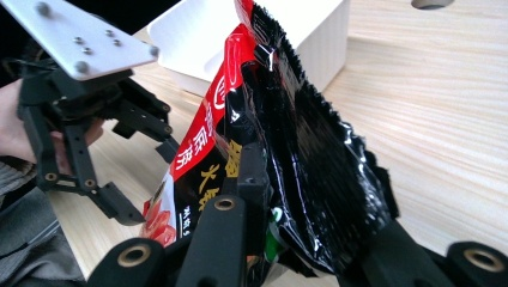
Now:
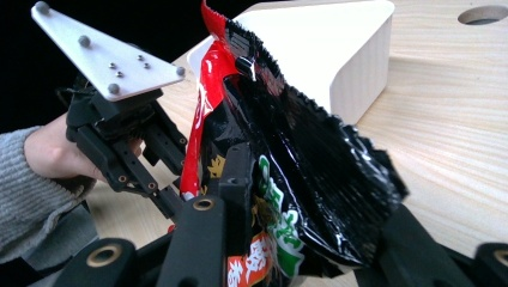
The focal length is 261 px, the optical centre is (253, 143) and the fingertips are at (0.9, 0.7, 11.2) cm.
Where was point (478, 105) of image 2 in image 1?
[423, 84]
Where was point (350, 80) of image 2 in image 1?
[309, 57]
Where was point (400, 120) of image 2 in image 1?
[355, 96]
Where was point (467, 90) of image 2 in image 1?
[415, 70]
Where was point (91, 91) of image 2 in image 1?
[48, 65]
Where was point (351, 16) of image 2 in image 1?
out of view
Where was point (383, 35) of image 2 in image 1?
[342, 14]
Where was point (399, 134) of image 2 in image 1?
[354, 109]
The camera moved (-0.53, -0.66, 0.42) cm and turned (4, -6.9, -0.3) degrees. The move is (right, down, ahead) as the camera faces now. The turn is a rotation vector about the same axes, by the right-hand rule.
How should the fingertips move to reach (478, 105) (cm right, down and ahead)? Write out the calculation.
Same point in image 1: (423, 84)
Lens distortion: small
Without the rotation = (423, 84) rotated by (-4, 6.9, 0.3) degrees = (469, 99)
Disparity in x = 469 - 478 = -9 px, too small to triangulate
Depth ~ 24.2 cm
Right of the camera ~ 21.1 cm
Down from the camera ~ -3.5 cm
Offset = (right, down, depth) - fingertips = (21.1, -3.5, 24.2) - (0.9, 0.7, 11.2) = (20.2, -4.2, 13.0) cm
Between the fingers? no
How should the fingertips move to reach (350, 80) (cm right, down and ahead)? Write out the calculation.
Same point in image 1: (309, 57)
Lens distortion: small
Without the rotation = (309, 57) rotated by (-4, 6.9, 0.3) degrees = (342, 75)
Disparity in x = 342 - 350 = -8 px, too small to triangulate
Depth ~ 22.6 cm
Right of the camera = (x - centre x) * depth / focal length = (350 - 253) * 22.6 / 261 = 8.4 cm
Down from the camera = (y - centre y) * depth / focal length = (80 - 143) * 22.6 / 261 = -5.5 cm
Offset = (right, down, depth) - fingertips = (8.4, -5.5, 22.6) - (0.9, 0.7, 11.2) = (7.5, -6.2, 11.4) cm
Between the fingers? no
